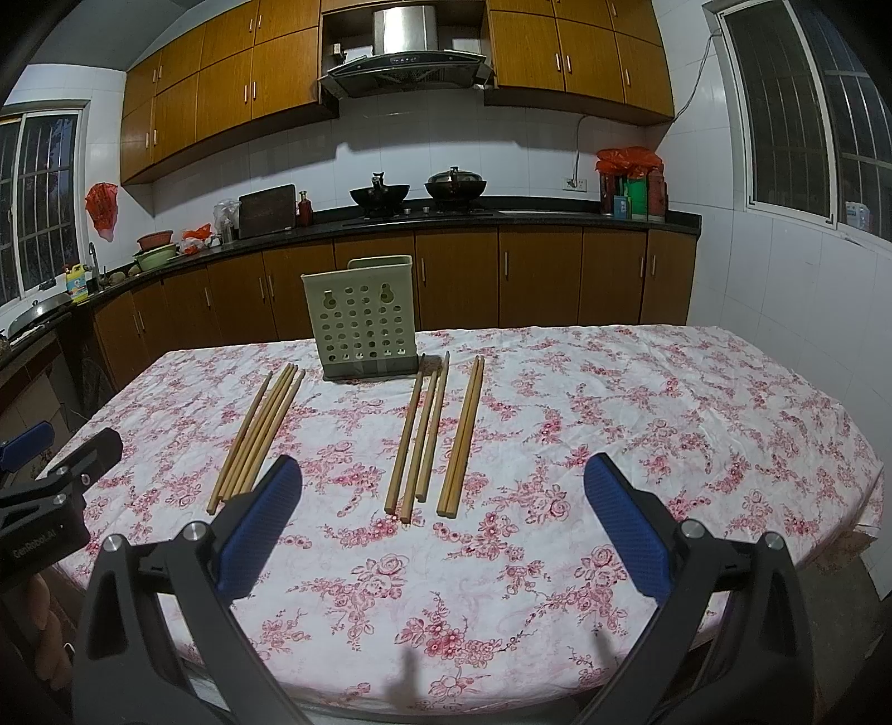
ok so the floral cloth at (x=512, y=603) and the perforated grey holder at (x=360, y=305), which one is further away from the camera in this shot The perforated grey holder.
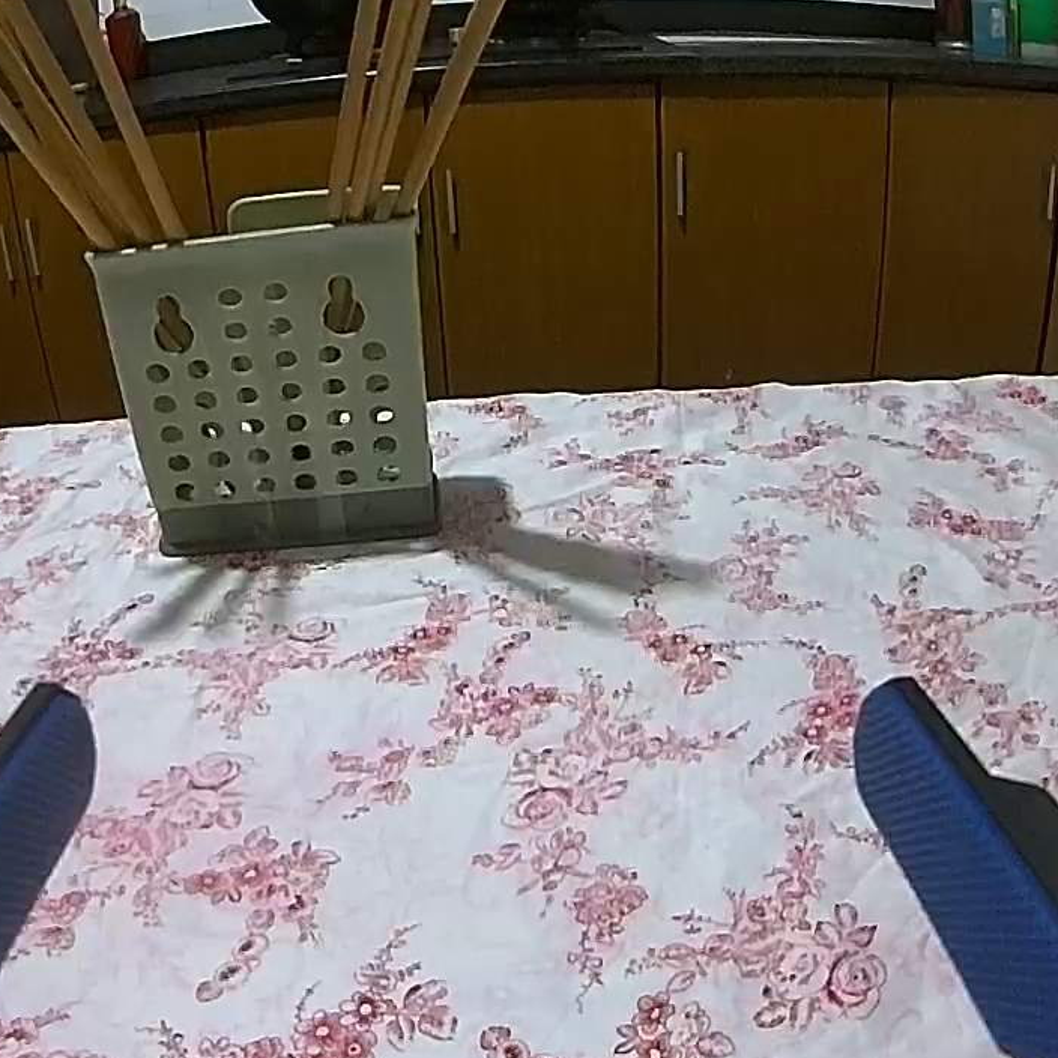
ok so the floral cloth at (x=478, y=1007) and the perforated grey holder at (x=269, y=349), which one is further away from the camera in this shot The perforated grey holder.
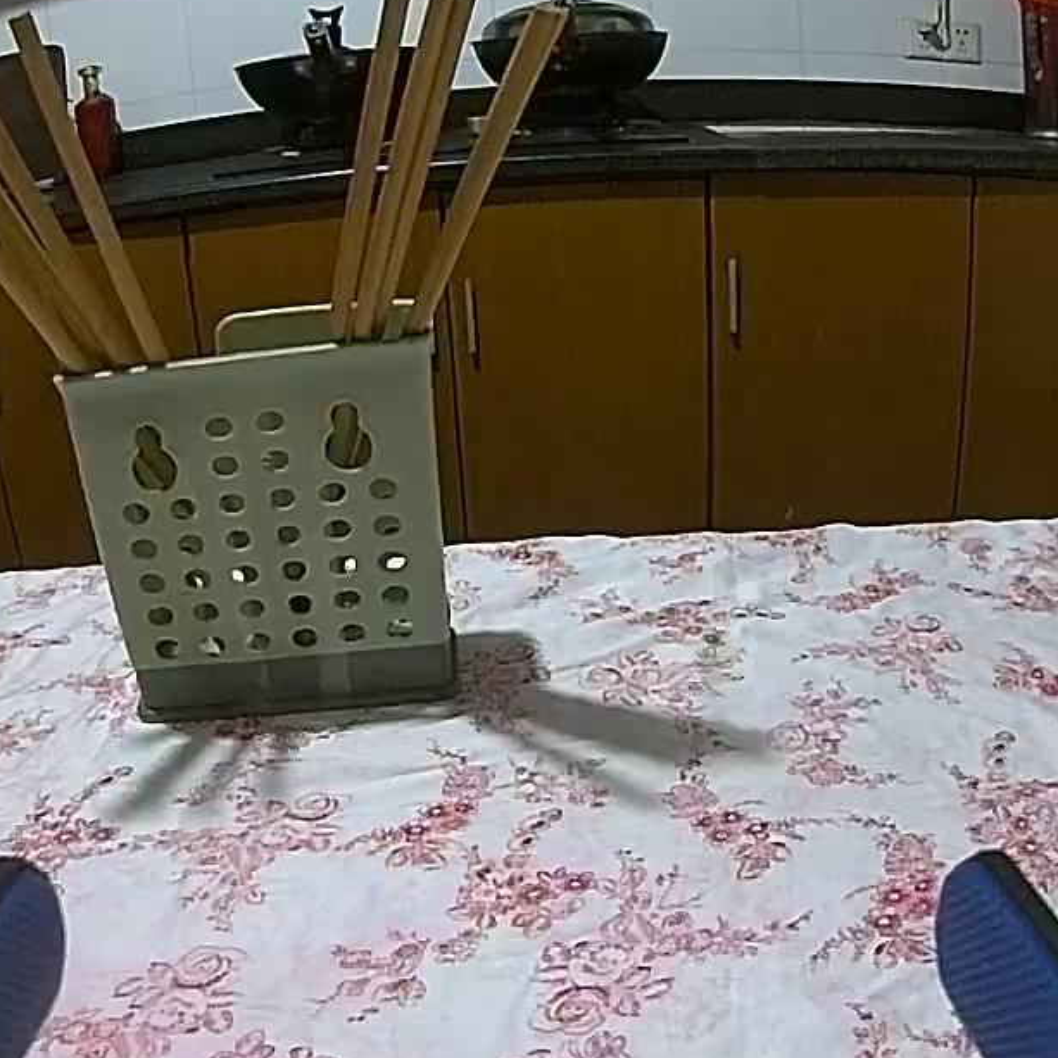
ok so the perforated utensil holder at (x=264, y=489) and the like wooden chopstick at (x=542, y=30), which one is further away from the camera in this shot The perforated utensil holder.
